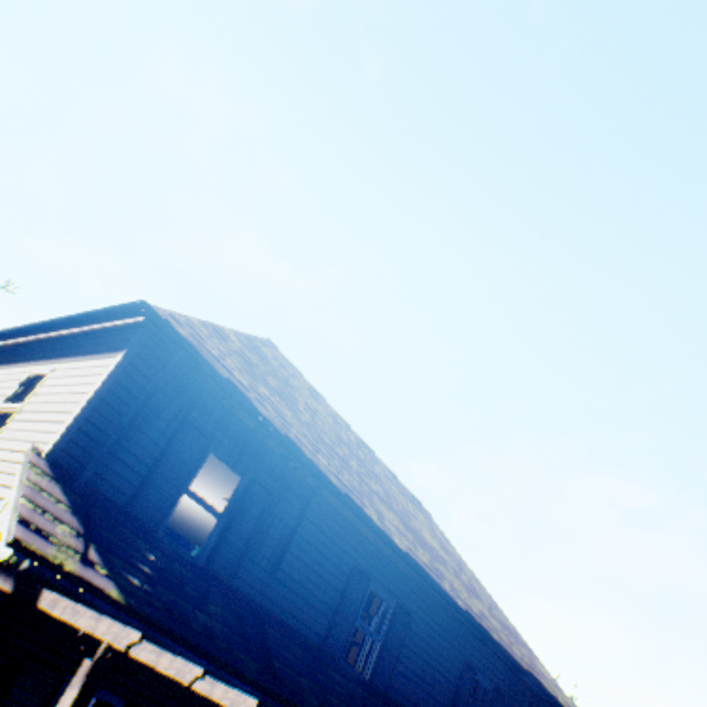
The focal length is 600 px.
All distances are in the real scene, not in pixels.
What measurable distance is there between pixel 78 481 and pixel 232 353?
163 inches

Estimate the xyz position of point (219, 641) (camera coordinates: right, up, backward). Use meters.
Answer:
(-1.88, -4.00, -8.86)

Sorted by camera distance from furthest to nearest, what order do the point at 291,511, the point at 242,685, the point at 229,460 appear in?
the point at 291,511, the point at 229,460, the point at 242,685

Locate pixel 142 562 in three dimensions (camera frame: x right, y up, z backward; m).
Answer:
(-2.86, -2.80, -8.47)

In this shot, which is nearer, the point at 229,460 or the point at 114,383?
the point at 114,383

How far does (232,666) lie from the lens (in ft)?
28.6

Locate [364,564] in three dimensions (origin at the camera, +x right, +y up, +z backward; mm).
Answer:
(217, -4274, -12783)

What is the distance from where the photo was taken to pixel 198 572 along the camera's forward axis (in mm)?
9659

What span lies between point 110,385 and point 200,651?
3.79 m

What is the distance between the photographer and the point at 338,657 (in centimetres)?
1203

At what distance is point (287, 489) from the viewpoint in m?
11.3

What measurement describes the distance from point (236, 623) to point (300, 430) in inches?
152

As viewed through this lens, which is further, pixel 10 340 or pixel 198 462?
pixel 10 340

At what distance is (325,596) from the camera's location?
1188 cm

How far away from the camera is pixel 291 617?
1122cm

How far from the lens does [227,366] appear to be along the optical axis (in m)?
10.6

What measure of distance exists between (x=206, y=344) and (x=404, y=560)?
21.0 ft

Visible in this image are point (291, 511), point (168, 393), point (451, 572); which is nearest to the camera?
point (168, 393)

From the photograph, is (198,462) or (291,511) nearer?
(198,462)

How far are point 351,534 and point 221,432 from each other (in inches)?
153

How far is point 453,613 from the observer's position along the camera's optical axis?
14.9m

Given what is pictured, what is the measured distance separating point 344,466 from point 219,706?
25.7 feet

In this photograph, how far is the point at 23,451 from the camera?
8624 mm
